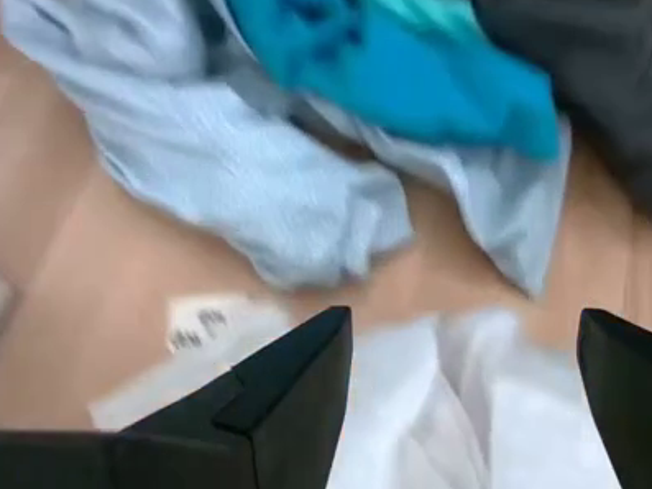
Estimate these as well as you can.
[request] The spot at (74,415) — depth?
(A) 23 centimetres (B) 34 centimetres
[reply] (B)
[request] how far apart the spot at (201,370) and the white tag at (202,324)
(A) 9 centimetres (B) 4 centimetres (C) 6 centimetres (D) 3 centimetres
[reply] (D)
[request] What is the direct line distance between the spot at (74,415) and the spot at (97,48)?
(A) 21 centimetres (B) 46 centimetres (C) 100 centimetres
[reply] (A)
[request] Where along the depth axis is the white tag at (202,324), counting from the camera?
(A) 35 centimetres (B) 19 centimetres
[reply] (A)
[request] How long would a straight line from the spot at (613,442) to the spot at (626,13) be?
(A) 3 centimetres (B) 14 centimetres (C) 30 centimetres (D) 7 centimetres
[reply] (C)
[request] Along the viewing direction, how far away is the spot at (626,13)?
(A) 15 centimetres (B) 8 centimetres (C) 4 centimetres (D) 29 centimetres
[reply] (D)
